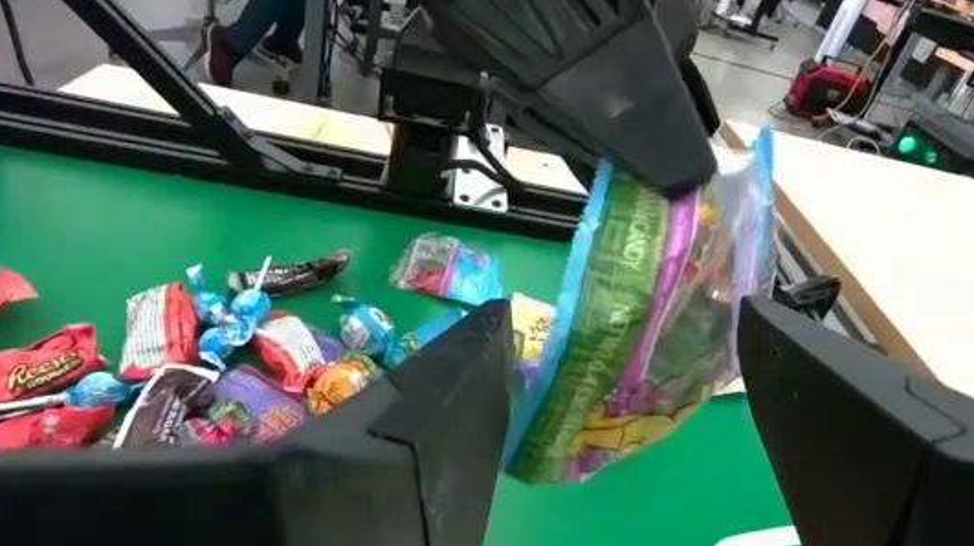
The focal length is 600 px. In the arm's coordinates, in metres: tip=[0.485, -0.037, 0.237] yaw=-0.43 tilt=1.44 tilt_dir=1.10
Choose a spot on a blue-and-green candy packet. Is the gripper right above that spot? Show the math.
Blue-and-green candy packet: pixel (642, 312)
Where the gripper would land: (620, 334)
Gap right in the image ≈ 0.002 m
Gap up in the image ≈ 0.000 m
Image right, in the arm's axes = (cos(yaw), sin(yaw)) = (cos(-0.43), sin(-0.43)) = (0.909, -0.417)
Image up, in the arm's axes = (-sin(yaw), cos(yaw)) = (0.417, 0.909)
Move = gap right * image right + gap up * image up = 0.002 * (0.909, -0.417) + 0.000 * (0.417, 0.909) = (0.002, -0.001) m
Goal = tip + move = (0.485, -0.037) + (0.002, -0.001) = (0.487, -0.038) m
Length of the move = sqrt(0.002^2 + (-0.001)^2) = 0.002 m
Lined up (within 0.02 m)? 0.002 < 0.02, so yes
